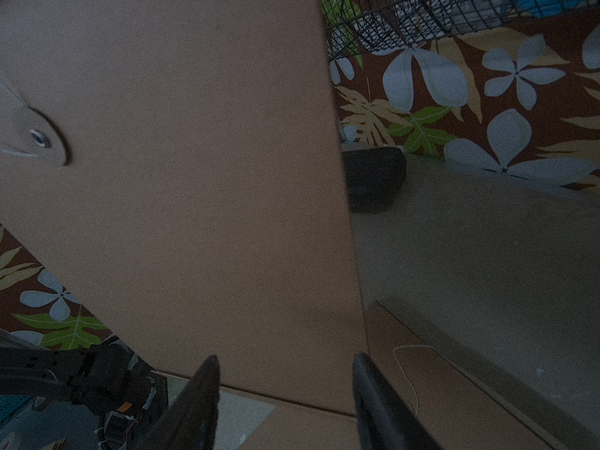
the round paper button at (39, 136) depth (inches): 4.3
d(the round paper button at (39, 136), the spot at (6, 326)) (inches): 31.7
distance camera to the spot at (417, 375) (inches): 13.1
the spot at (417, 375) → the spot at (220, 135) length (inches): 14.6
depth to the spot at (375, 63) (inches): 22.2
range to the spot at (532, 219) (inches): 15.8
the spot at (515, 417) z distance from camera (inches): 10.9
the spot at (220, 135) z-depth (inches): 3.4
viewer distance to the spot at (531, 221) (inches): 15.8
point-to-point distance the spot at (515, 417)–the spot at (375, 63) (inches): 23.4
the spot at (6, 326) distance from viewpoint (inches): 22.6
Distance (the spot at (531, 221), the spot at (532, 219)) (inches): 0.2
